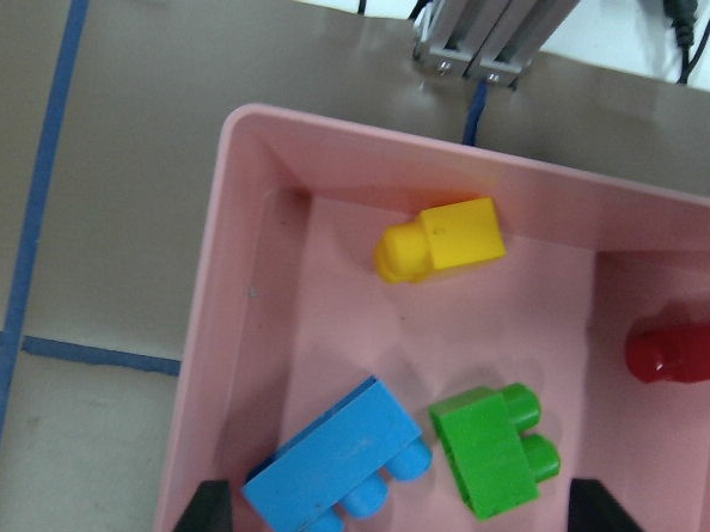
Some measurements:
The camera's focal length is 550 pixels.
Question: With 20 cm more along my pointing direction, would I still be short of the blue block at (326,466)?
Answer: nope

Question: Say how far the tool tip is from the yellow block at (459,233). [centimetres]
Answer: Around 15.9 cm, I'd say.

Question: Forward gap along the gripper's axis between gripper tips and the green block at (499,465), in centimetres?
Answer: About 13.4 cm along the axis.

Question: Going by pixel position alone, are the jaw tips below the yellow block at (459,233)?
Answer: Yep.

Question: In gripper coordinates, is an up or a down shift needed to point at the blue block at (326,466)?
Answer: In the tool frame, pointing straight at the blue block at (326,466) requires the gripper to move down.

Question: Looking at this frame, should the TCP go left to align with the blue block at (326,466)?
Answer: yep

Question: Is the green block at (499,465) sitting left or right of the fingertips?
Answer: Right!

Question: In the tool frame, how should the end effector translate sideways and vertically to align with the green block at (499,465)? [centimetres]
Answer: It's 6.1 cm to the right and 5.3 cm down in the gripper's frame.

